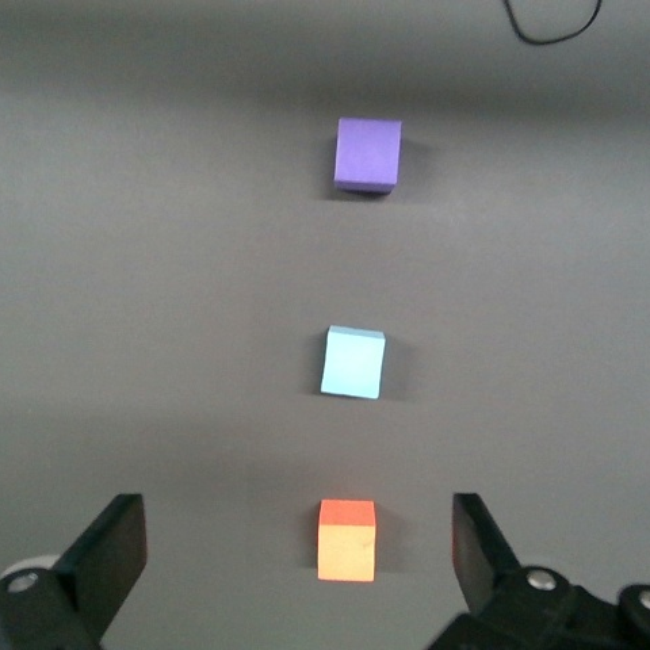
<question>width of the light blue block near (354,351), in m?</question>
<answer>0.056 m.</answer>
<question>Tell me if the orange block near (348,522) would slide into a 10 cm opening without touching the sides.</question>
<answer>Yes.</answer>
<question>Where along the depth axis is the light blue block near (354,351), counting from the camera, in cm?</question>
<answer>52.5 cm.</answer>
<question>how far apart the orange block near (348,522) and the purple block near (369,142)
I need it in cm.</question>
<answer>39.3 cm.</answer>
